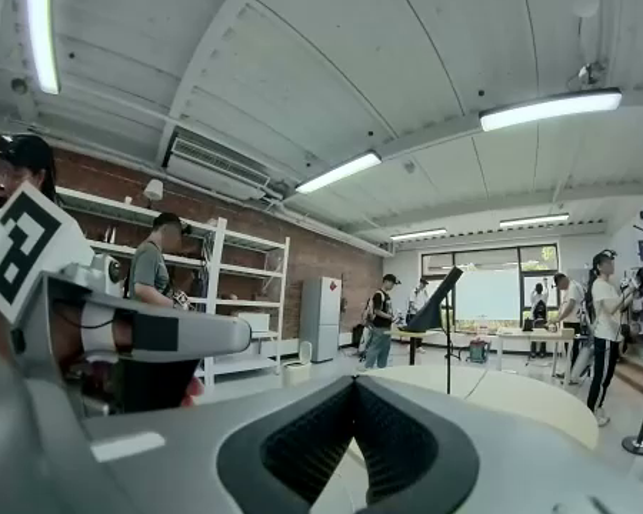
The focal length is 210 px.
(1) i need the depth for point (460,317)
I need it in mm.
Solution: 4066 mm
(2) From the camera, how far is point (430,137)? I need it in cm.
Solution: 162.5 cm
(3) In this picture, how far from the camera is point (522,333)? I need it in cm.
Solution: 180.8 cm
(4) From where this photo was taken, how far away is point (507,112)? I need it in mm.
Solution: 964 mm
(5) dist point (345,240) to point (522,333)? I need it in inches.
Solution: 137.0 in
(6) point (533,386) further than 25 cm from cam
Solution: Yes
